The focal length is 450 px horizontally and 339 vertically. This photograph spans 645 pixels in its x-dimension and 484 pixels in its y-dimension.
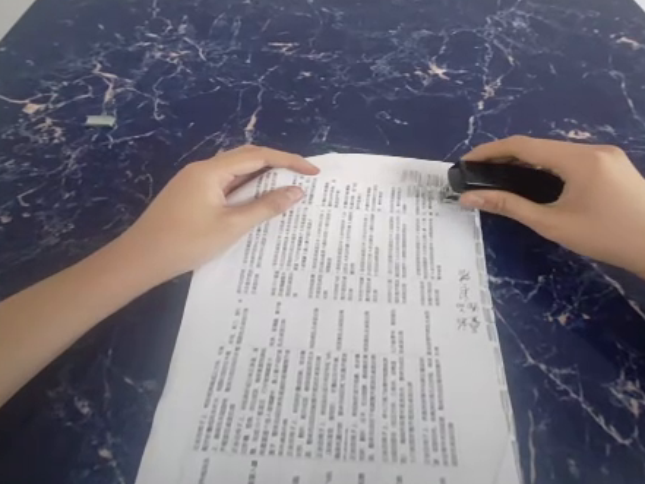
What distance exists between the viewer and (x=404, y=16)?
0.490 metres

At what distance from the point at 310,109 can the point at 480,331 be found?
0.285 m

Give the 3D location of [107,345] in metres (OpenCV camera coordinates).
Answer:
(-0.138, 0.082, 0.337)

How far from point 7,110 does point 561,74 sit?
0.579 metres

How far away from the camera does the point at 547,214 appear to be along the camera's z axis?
29.0cm

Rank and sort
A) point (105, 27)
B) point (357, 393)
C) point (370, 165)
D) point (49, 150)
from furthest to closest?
point (105, 27)
point (49, 150)
point (370, 165)
point (357, 393)

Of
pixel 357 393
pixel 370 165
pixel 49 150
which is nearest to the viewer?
pixel 357 393

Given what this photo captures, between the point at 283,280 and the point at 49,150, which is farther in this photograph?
the point at 49,150

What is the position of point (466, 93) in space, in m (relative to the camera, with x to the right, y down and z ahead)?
(0.151, -0.201, 0.433)

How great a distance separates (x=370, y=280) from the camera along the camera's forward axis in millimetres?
351

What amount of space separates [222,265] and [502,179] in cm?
21.5

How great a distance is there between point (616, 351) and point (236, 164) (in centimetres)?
30.5

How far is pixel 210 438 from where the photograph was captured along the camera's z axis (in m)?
0.314

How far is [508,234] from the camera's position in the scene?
14.45 inches

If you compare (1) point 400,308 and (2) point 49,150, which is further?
(2) point 49,150

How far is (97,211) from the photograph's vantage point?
37.8 centimetres

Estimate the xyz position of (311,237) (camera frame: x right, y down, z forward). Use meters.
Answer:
(-0.008, -0.007, 0.354)

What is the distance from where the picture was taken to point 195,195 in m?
0.307

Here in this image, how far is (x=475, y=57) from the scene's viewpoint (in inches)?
18.08

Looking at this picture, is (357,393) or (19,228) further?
(19,228)

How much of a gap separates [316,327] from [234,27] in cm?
43.8

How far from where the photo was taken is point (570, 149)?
270mm

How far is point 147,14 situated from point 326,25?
0.221 m
